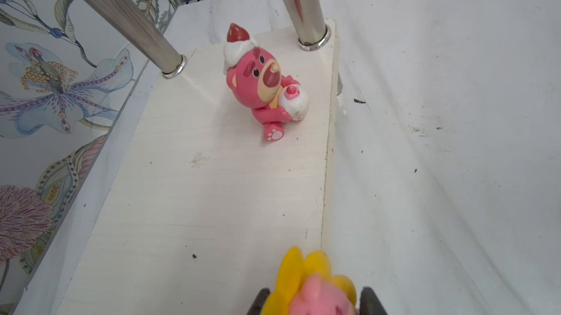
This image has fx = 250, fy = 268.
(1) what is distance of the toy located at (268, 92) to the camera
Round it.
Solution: 15 cm.
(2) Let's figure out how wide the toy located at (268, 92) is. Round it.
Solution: 3 cm.
